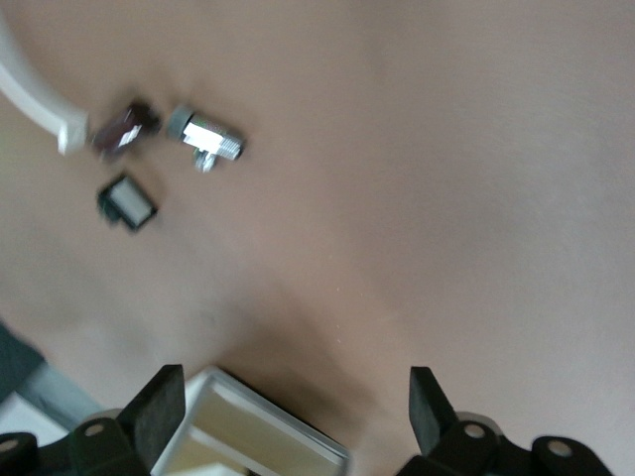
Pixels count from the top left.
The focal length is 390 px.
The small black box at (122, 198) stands 3.0 cm high.
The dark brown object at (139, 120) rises 2.8 cm from the tabletop.
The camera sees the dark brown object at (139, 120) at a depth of 30.1 cm.
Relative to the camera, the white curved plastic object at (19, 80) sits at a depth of 32.2 cm.
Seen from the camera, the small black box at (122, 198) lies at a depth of 36.5 cm.
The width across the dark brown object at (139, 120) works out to 2.3 cm.
